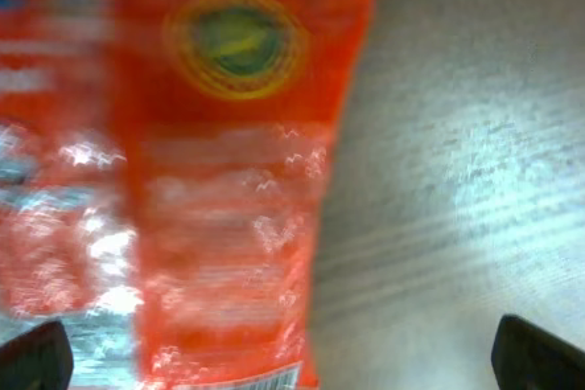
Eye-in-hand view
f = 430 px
- end effector centering move for the glossy red plastic snack bag seen at (x=240, y=21): Left 1.1 cm, up 6.2 cm
- the glossy red plastic snack bag seen at (x=240, y=21) along-axis offset from the jaw tips: 4.9 cm
